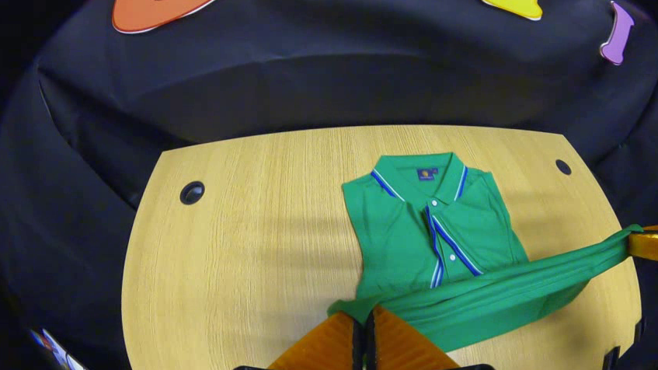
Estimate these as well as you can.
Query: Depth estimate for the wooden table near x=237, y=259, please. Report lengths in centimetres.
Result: 34.3 centimetres
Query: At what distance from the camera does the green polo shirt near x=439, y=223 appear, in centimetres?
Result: 32.4 centimetres
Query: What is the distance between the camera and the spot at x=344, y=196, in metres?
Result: 0.390 metres
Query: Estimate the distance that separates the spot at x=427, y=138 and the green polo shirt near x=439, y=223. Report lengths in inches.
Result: 8.8 inches
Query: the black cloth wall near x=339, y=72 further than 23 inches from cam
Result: No
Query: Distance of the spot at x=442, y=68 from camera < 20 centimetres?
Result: No
